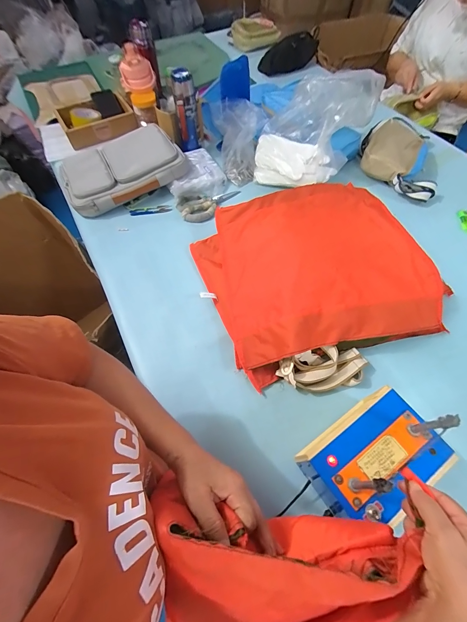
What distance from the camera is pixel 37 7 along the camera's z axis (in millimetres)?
1085

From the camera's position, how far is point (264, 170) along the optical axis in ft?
2.721

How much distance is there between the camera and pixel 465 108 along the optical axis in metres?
1.083

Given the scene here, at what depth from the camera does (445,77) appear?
1.036m

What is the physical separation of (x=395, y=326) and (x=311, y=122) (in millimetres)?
598

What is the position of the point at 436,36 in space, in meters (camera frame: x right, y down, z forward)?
(0.741, -0.999, 1.020)

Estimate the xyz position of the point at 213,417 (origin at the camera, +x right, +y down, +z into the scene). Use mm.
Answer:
(-38, 206, 540)

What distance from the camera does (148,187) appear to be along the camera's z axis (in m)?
0.763

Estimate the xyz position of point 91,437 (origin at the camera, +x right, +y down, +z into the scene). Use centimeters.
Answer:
(-12.0, 10.7, 23.7)

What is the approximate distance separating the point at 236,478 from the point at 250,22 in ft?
5.256

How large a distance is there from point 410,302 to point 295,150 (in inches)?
21.17

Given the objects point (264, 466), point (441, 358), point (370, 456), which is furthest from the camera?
point (441, 358)

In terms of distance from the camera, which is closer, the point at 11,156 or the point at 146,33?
the point at 146,33

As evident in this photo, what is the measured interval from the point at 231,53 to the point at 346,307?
1359mm

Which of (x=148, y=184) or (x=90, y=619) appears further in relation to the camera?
(x=148, y=184)

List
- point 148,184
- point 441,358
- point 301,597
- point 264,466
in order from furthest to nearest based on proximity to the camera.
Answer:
point 148,184 > point 441,358 > point 264,466 > point 301,597

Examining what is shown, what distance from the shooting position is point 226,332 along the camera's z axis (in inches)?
24.00

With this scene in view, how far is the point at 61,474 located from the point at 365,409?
0.397 meters

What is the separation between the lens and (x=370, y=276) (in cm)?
56.1

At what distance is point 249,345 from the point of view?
555 millimetres

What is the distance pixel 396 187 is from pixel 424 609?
2.875 ft

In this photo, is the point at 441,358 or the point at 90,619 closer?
the point at 90,619

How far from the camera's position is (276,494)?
467 mm
